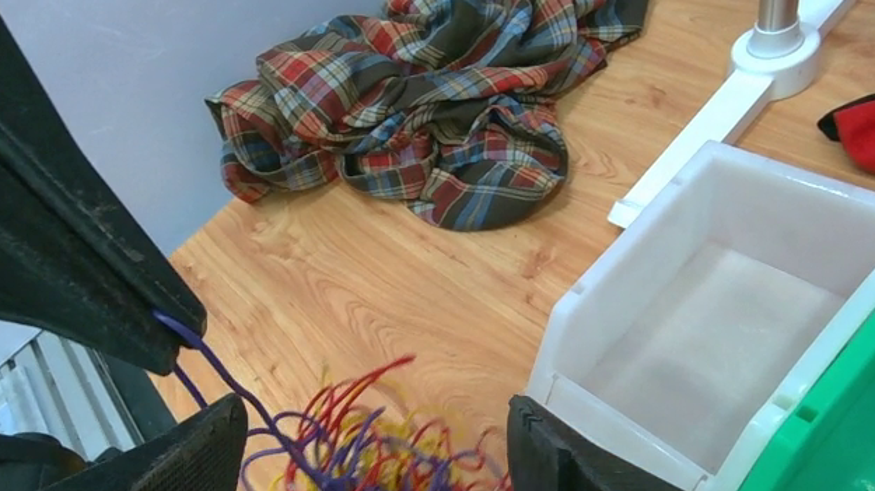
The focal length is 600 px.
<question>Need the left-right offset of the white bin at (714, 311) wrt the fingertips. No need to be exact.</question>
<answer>20cm right</answer>
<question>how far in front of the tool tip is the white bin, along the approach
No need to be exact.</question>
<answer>Roughly 17cm</answer>
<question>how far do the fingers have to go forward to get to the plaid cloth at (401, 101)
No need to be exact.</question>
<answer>Roughly 38cm</answer>
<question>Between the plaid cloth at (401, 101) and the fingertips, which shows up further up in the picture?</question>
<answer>The plaid cloth at (401, 101)</answer>
